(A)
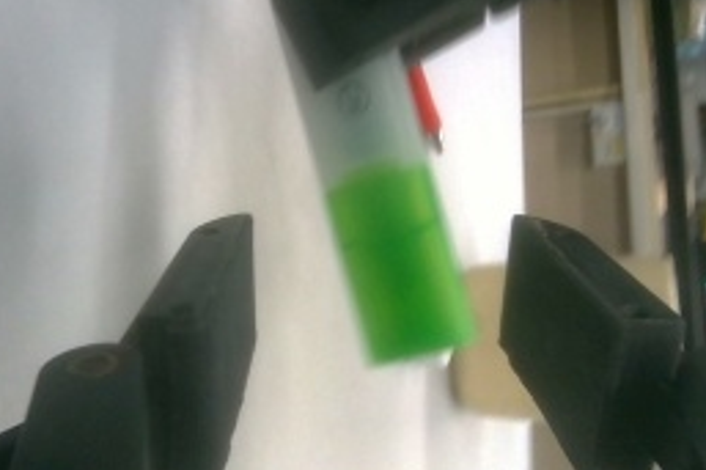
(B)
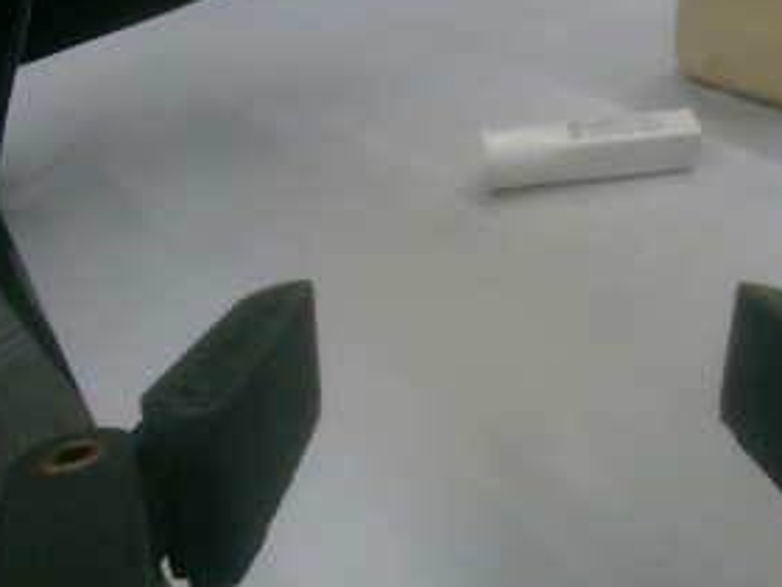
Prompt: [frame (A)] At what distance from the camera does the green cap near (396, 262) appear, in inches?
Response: Roughly 4.8 inches.

